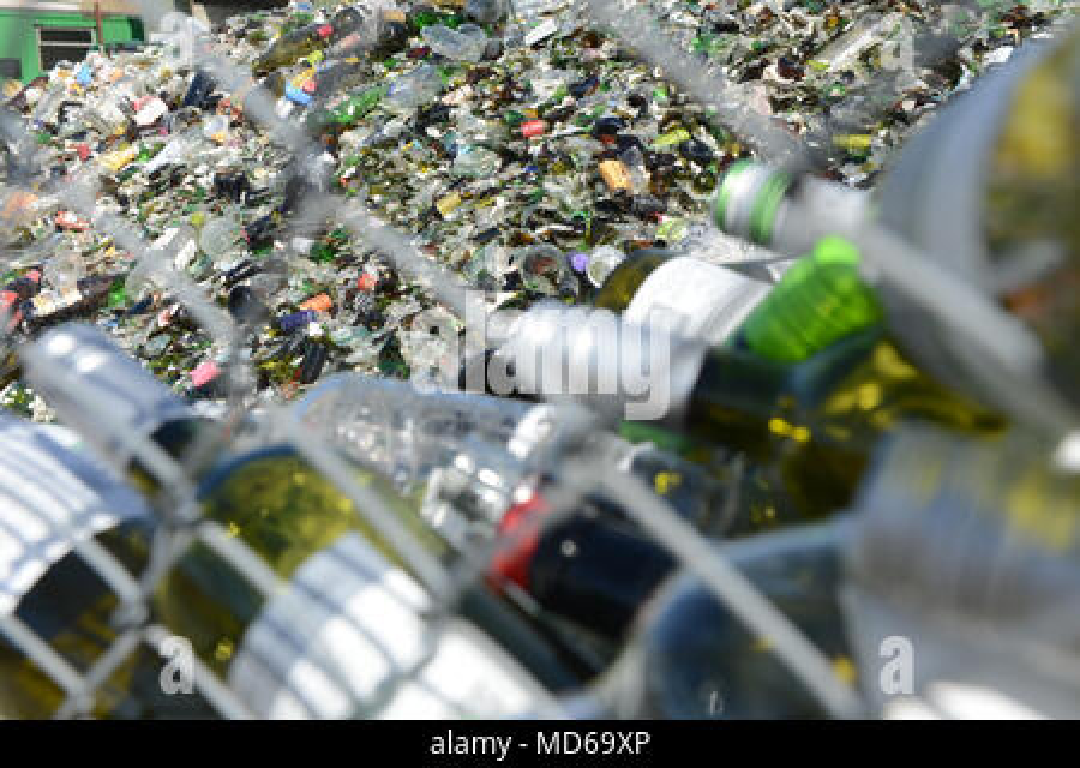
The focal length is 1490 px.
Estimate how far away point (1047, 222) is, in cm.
42.0
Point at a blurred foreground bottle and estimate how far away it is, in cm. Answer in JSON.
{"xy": [308, 558], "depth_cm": 56.7}
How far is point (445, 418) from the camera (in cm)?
72.2
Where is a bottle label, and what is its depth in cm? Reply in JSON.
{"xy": [370, 649], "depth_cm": 50.4}
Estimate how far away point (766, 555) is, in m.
0.493
